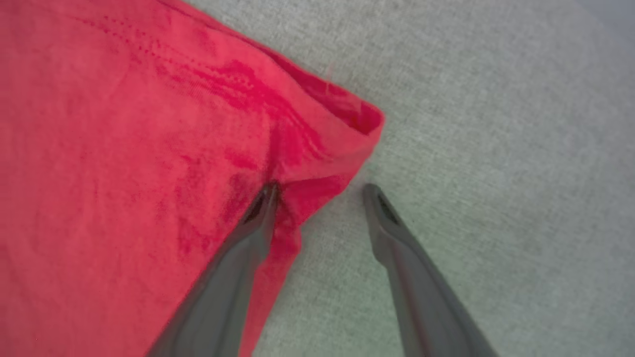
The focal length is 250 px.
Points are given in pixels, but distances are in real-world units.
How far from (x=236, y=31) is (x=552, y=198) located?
14.7 cm

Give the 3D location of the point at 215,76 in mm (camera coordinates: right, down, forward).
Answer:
(-40, -39, 94)

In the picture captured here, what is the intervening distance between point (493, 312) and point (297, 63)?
14.3 centimetres

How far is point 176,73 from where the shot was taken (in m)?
0.09

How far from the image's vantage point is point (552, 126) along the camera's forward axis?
94mm

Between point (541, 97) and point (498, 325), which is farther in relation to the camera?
point (498, 325)

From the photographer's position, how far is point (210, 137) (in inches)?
3.81

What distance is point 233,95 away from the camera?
9.6cm

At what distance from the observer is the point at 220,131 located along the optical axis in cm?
9.6

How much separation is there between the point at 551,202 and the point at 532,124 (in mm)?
36

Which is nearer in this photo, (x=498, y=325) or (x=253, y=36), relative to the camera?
(x=253, y=36)

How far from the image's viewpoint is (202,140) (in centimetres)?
9.7

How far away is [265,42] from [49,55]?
0.09m

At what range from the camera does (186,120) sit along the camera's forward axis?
9.7 centimetres

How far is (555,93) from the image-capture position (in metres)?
0.09

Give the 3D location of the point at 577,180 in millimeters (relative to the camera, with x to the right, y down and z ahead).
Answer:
(113, 2, 99)

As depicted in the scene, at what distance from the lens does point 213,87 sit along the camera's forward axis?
0.314 ft

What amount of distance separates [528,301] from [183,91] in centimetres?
18.2

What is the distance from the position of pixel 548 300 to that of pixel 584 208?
48 millimetres

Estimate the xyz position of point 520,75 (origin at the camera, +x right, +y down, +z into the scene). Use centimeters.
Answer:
(7.9, -3.9, 9.0)
